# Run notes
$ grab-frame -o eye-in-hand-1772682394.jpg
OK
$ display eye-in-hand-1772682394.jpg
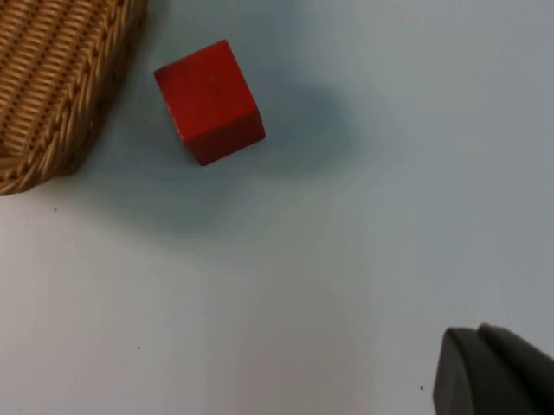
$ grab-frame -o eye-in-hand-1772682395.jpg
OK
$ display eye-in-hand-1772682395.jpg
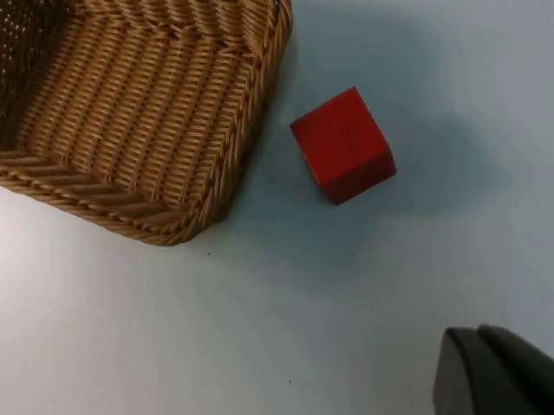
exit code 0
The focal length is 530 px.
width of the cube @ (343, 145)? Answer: ~4.8cm
